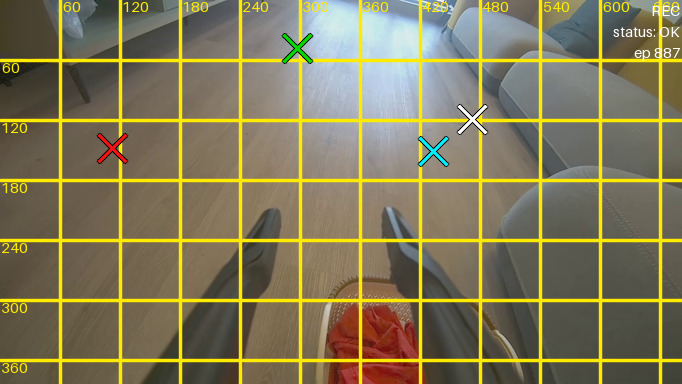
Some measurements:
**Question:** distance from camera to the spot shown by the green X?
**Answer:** 159 centimetres.

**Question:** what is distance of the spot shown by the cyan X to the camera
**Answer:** 106 centimetres.

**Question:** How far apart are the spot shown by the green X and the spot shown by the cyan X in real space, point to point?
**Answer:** 109 centimetres.

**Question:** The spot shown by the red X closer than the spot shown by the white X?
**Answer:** Yes.

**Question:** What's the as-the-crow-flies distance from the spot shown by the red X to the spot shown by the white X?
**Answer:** 151 centimetres.

